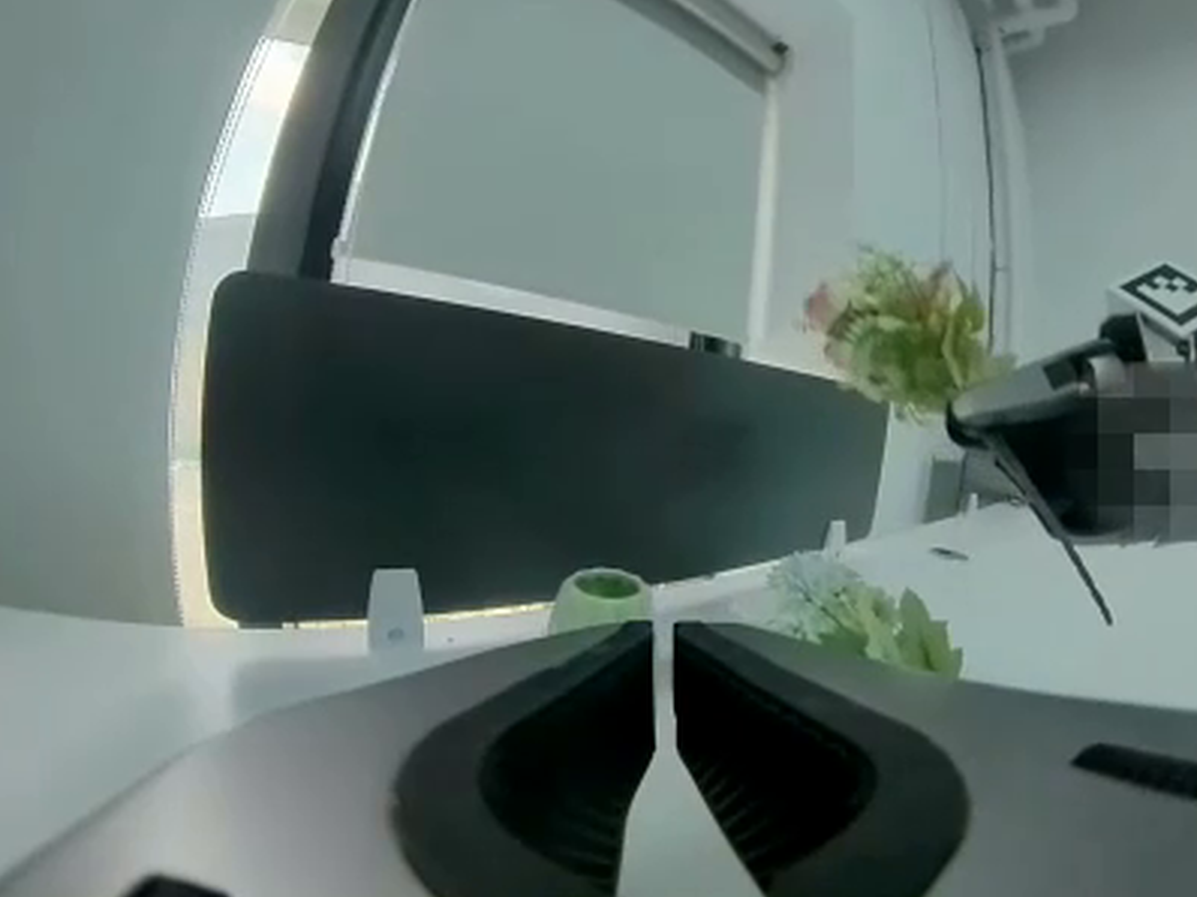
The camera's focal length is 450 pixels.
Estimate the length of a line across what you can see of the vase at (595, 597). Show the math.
True size ≈ 3.9 cm
Endpoints: (553, 604), (648, 589)
Size in pixels = √((648 − 553)² + (604 − 589)²) = 96 px
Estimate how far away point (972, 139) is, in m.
1.268
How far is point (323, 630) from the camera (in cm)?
27.0
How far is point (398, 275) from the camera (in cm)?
50.2
